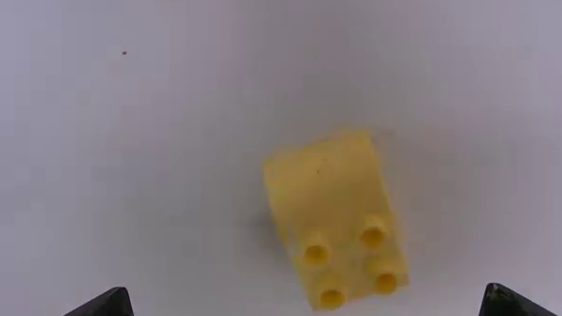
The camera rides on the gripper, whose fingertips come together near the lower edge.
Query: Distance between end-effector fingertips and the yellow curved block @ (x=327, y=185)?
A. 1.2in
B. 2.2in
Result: A
